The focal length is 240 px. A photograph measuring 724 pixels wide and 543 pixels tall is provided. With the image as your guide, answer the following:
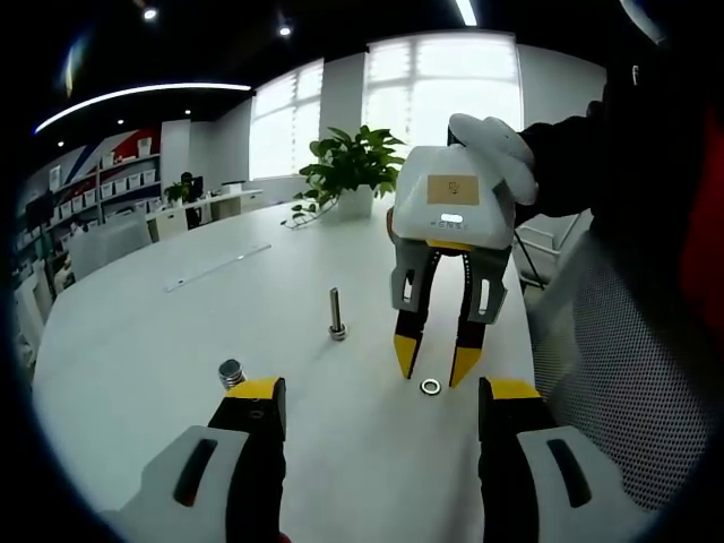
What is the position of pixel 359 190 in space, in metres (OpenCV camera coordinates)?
(-0.063, -0.312, 0.827)

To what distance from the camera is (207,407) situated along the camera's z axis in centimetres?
15.3

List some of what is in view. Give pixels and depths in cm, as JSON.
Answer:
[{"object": "small bolt", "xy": [336, 313], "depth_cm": 25.3}, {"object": "large bolt", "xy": [232, 371], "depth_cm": 12.4}, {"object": "washer", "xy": [430, 388], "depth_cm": 20.0}]

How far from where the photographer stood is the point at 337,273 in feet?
1.40

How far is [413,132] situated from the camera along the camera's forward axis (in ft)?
7.54

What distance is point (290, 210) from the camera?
106.7cm

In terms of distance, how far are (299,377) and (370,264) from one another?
0.30m

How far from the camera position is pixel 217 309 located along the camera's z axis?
30.0 cm

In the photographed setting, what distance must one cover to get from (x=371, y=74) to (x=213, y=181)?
4329 millimetres

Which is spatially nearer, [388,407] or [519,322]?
[388,407]

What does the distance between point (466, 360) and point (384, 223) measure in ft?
2.29

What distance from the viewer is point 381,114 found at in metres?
2.37

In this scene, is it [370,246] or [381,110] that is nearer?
[370,246]

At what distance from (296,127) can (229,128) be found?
2173mm

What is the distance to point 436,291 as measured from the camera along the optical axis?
0.38 m

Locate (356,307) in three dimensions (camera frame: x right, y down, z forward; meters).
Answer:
(-0.027, 0.041, 0.328)

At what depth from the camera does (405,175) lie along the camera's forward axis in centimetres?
12.4

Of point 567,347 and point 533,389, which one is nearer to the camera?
point 533,389
